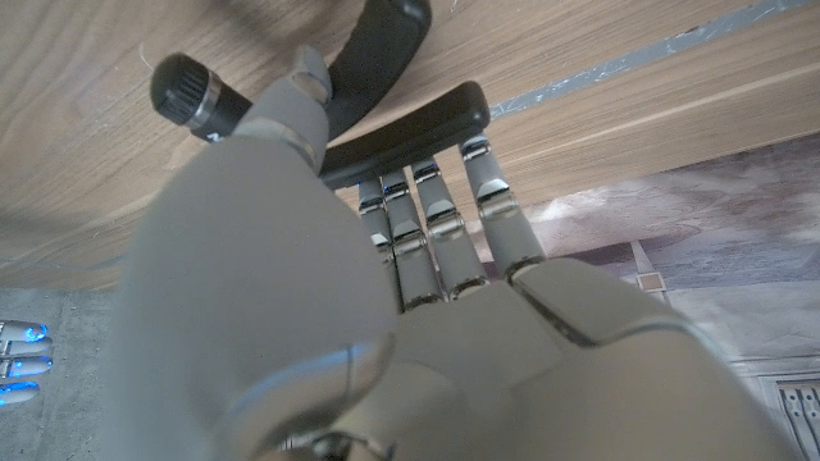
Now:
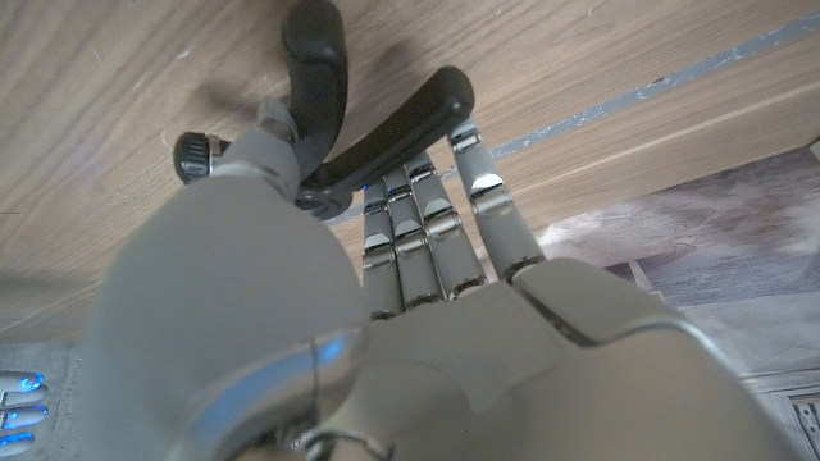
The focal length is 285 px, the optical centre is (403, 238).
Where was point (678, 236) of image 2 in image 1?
[684, 217]
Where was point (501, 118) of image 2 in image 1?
[515, 64]
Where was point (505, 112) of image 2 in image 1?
[520, 56]
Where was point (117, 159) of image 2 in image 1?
[92, 76]
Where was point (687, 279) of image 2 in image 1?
[688, 262]
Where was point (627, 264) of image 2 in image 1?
[628, 244]
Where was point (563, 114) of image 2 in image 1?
[582, 65]
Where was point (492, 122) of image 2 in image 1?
[505, 67]
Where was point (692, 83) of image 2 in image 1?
[726, 38]
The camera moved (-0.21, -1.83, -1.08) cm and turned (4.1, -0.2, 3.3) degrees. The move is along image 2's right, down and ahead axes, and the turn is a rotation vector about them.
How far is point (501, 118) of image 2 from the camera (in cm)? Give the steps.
In image 1: (515, 64)
Lens distortion: small, but non-square pixels can throw off triangulation
Depth: about 22.2 cm
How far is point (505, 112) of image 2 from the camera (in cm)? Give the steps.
In image 1: (520, 56)
Lens distortion: small, but non-square pixels can throw off triangulation
Depth: about 21.6 cm
